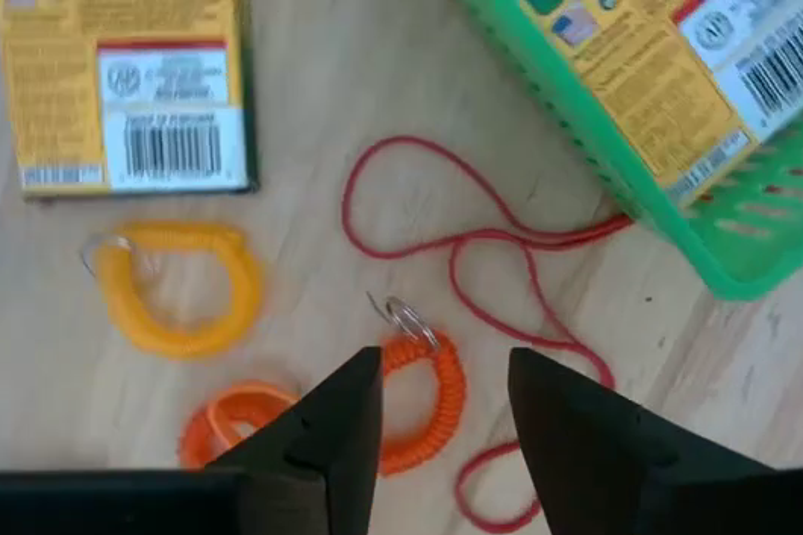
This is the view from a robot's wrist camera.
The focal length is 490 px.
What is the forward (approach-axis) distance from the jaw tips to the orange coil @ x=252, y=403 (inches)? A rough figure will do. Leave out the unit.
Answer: 2
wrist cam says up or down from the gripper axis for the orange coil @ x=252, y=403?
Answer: down
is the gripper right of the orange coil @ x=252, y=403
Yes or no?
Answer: yes
